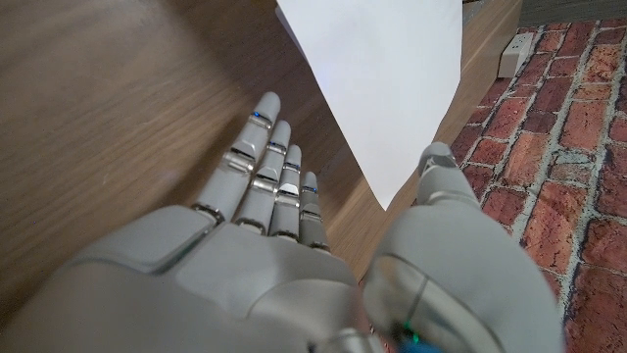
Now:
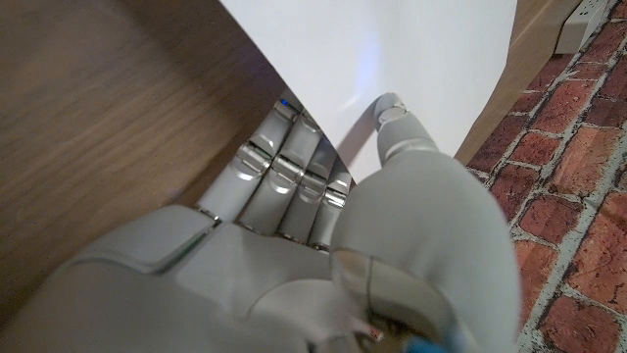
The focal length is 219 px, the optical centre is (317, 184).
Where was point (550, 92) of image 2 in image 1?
[496, 107]
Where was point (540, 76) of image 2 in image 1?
[488, 95]
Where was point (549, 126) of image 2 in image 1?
[497, 133]
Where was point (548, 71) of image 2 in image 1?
[494, 91]
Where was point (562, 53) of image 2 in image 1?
[503, 77]
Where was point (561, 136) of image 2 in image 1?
[507, 141]
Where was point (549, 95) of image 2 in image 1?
[496, 110]
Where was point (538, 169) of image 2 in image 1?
[492, 167]
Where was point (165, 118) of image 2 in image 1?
[213, 110]
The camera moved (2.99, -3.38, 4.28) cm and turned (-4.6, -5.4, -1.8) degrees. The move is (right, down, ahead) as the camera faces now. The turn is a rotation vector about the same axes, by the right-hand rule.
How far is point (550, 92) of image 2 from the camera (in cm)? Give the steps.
Match in image 1: (496, 107)
Lens distortion: small, but non-square pixels can throw off triangulation
Depth ≈ 52.1 cm
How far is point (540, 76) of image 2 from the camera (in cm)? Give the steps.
Match in image 1: (488, 95)
Lens distortion: small, but non-square pixels can throw off triangulation
Depth ≈ 56.8 cm
